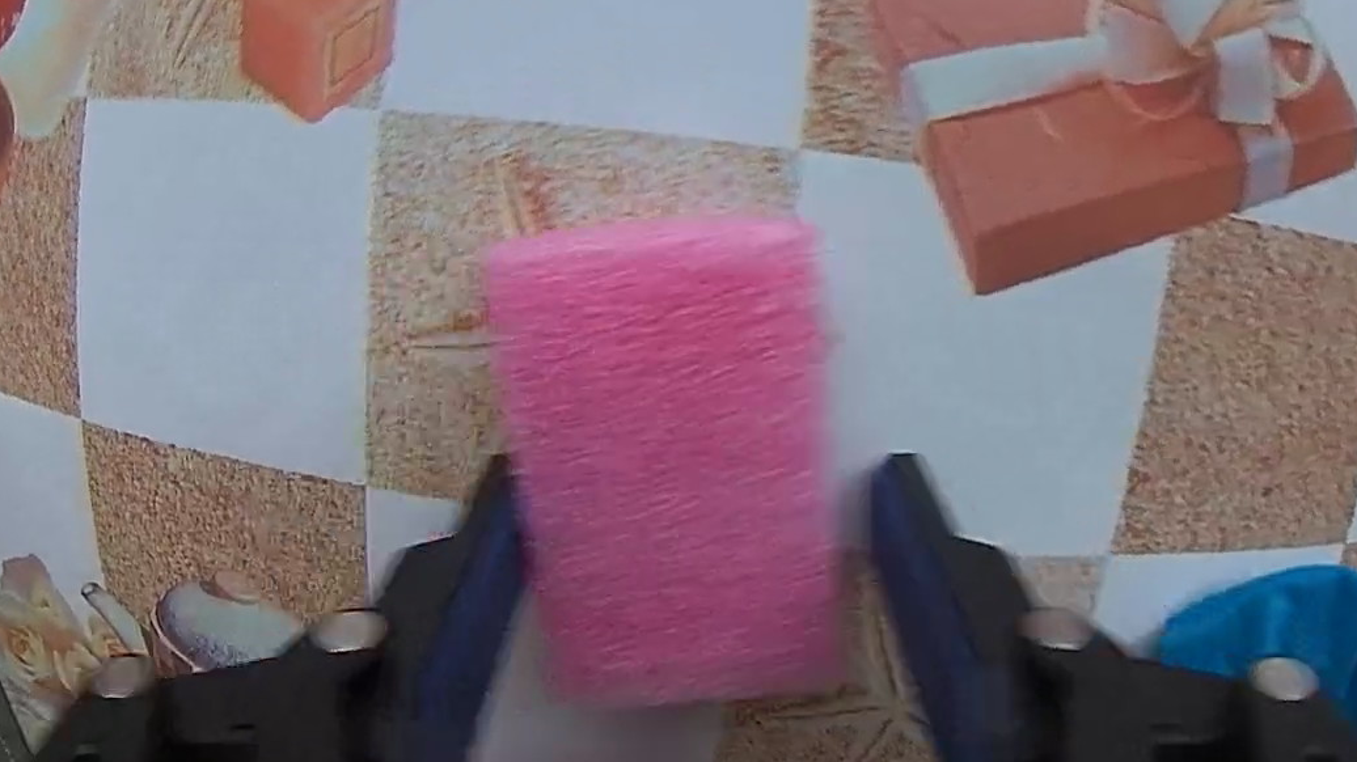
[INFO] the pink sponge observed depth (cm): 10.2
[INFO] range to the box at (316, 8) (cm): 11.6
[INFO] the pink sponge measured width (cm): 4.1
